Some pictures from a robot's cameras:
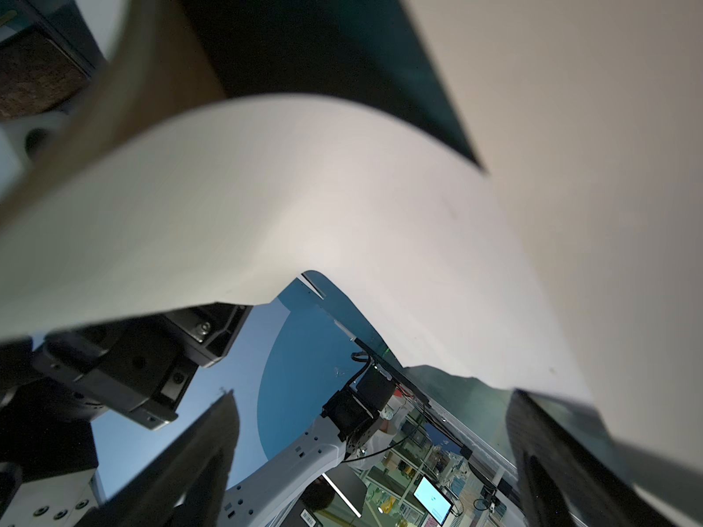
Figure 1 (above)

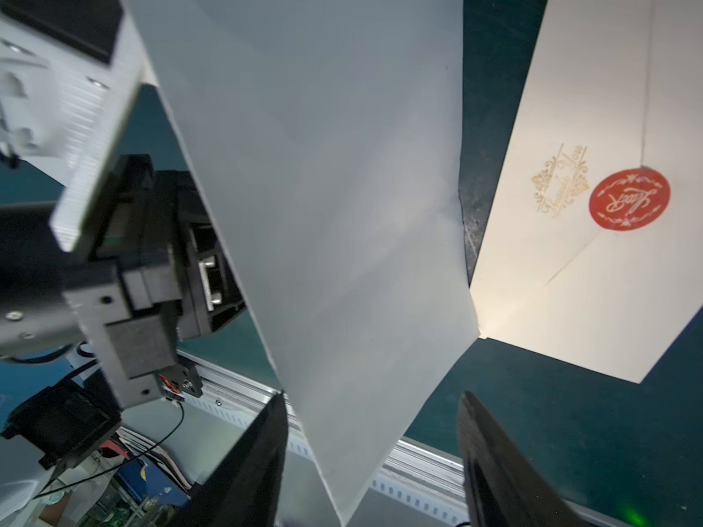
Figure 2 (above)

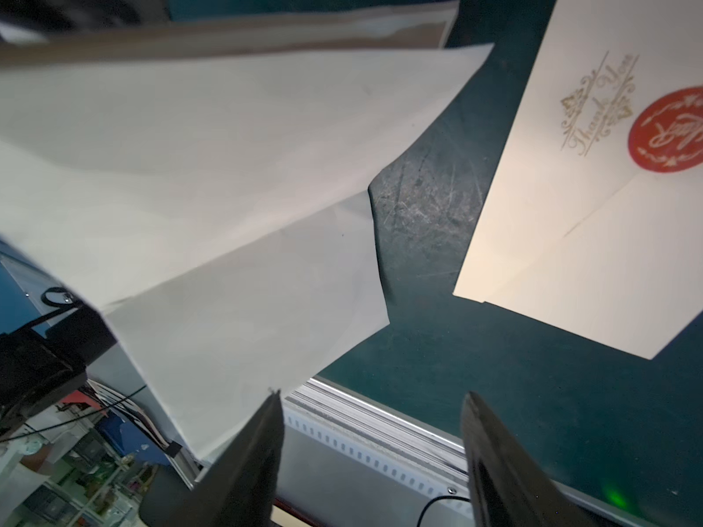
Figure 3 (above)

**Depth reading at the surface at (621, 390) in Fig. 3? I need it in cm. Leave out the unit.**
17.8

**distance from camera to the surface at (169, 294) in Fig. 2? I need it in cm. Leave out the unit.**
10.3

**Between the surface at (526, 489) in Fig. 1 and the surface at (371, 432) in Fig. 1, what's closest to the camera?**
surface at (526, 489) in Fig. 1

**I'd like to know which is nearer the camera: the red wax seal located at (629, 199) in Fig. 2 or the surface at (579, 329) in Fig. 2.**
red wax seal located at (629, 199) in Fig. 2

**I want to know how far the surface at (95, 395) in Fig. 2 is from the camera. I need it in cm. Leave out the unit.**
40.1

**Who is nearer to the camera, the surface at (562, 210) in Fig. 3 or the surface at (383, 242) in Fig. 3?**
surface at (562, 210) in Fig. 3

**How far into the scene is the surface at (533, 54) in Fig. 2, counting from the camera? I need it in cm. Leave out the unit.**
12.1

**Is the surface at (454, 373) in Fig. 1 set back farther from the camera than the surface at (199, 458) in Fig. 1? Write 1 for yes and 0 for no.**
1

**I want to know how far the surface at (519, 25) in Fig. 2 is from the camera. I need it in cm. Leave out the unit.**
11.8

